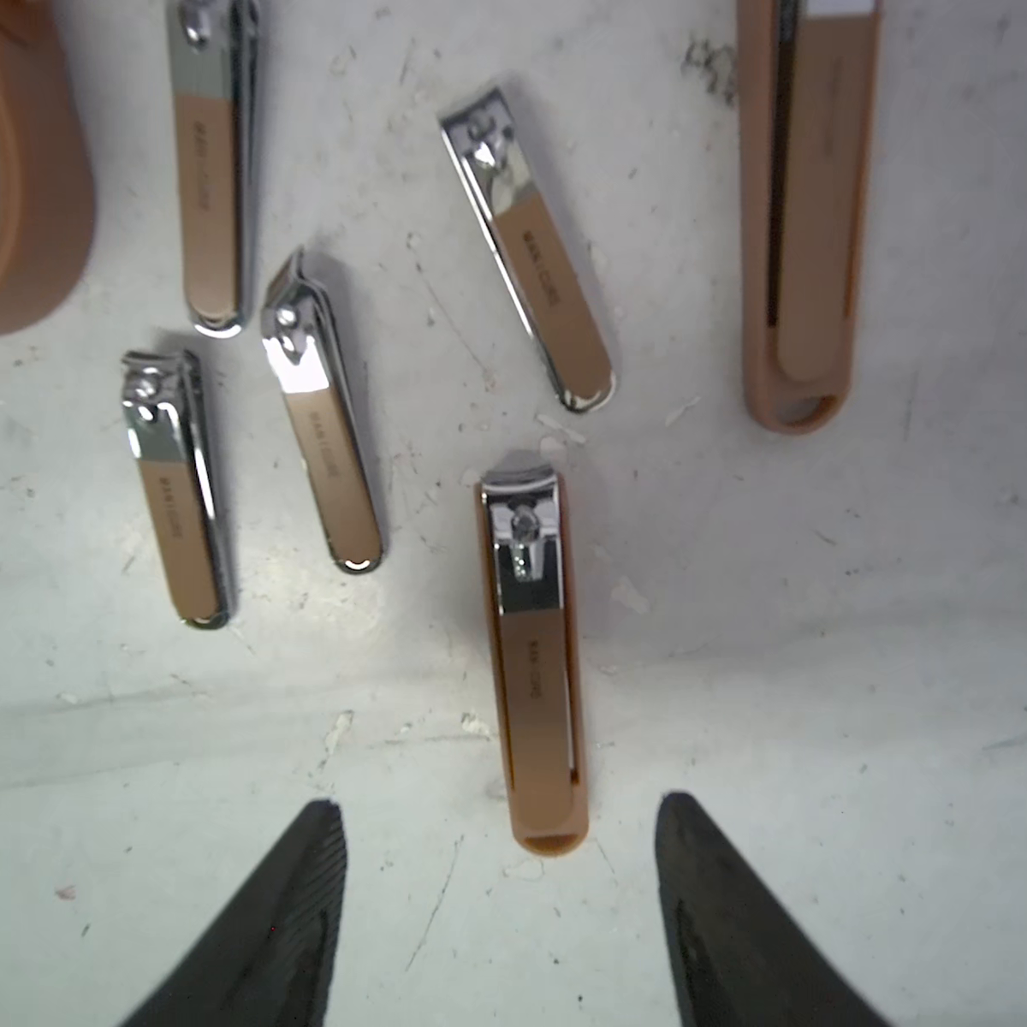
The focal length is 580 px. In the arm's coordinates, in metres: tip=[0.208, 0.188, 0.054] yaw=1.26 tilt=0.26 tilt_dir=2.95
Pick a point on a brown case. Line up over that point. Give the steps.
Brown case: pixel (804, 58)
Where the gripper would land: (502, 723)
Error right in the picture ≈ 0.049 m
Error up in the picture ≈ 0.116 m
Picture right, in the arm's axes = (cos(yaw), sin(yaw)) = (cos(1.26), sin(1.26)) = (0.306, 0.952)
Picture up, in the arm's axes = (-sin(yaw), cos(yaw)) = (-0.952, 0.306)
Move = error right * picture right + error up * picture up = 0.049 * (0.306, 0.952) + 0.116 * (-0.952, 0.306) = (-0.095, 0.082) m
Goal = tip + move = (0.208, 0.188) + (-0.095, 0.082) = (0.113, 0.270) m
Length of the move = sqrt((-0.095)^2 + 0.082^2) = 0.125 m
Already lined up (within 0.02 m)? 0.125 >= 0.02, so no
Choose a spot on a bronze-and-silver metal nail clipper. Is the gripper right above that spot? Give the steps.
Bronze-and-silver metal nail clipper: pixel (478, 126)
Where the gripper would land: (502, 723)
Error right in the picture ≈ -0.005 m
Error up in the picture ≈ 0.109 m
Picture right, in the arm's axes = (cos(yaw), sin(yaw)) = (cos(1.26), sin(1.26)) = (0.306, 0.952)
Picture up, in the arm's axes = (-sin(yaw), cos(yaw)) = (-0.952, 0.306)
Move = error right * picture right + error up * picture up = -0.005 * (0.306, 0.952) + 0.109 * (-0.952, 0.306) = (-0.105, 0.029) m
Goal = tip + move = (0.208, 0.188) + (-0.105, 0.029) = (0.103, 0.217) m
Length of the move = sqrt((-0.105)^2 + 0.029^2) = 0.109 m
Lined up (within 0.02 m)? 0.109 >= 0.02, so no
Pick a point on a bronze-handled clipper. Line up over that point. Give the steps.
Bronze-handled clipper: pixel (518, 494)
Where the gripper would land: (502, 723)
Error right in the picture ≈ 0.002 m
Error up in the picture ≈ 0.048 m
Picture right, in the arm's axes = (cos(yaw), sin(yaw)) = (cos(1.26), sin(1.26)) = (0.306, 0.952)
Picture up, in the arm's axes = (-sin(yaw), cos(yaw)) = (-0.952, 0.306)
Move = error right * picture right + error up * picture up = 0.002 * (0.306, 0.952) + 0.048 * (-0.952, 0.306) = (-0.045, 0.017) m
Goal = tip + move = (0.208, 0.188) + (-0.045, 0.017) = (0.163, 0.205) m
Length of the move = sqrt((-0.045)^2 + 0.017^2) = 0.048 m
Already lined up (within 0.02 m)? 0.048 >= 0.02, so no
